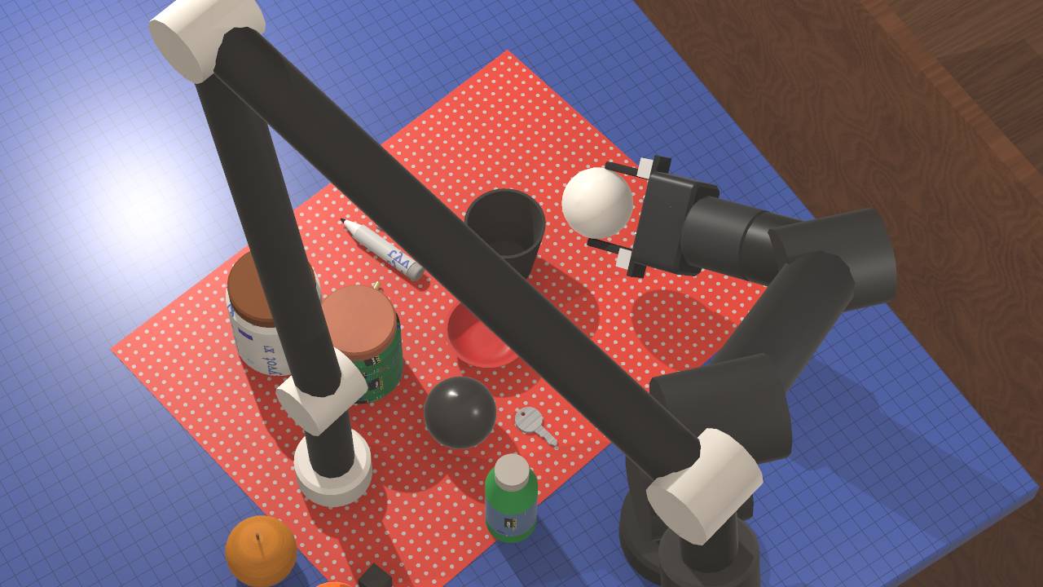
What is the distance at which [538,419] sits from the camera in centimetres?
200.3

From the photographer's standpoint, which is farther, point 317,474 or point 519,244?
point 519,244

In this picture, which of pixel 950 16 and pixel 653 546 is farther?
pixel 950 16

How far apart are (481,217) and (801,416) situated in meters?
0.354

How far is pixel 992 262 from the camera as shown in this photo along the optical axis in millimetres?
2087

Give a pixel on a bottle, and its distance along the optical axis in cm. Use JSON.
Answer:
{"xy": [511, 499], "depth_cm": 187.4}

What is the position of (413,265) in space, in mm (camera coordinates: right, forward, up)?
(-103, 2066, 27)

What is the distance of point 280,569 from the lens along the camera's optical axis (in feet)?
6.193

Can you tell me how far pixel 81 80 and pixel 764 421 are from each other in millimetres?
893

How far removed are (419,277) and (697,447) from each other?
27.40 inches

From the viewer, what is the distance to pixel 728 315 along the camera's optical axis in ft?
6.765

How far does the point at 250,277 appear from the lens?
195.3 centimetres

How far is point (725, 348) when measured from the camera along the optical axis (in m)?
1.708

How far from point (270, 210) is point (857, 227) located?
1.720 ft

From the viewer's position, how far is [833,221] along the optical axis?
6.029 ft

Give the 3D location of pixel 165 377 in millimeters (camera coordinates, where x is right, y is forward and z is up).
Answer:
(-333, 2023, -79)

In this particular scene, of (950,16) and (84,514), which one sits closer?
(84,514)

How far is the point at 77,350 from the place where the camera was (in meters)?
2.036
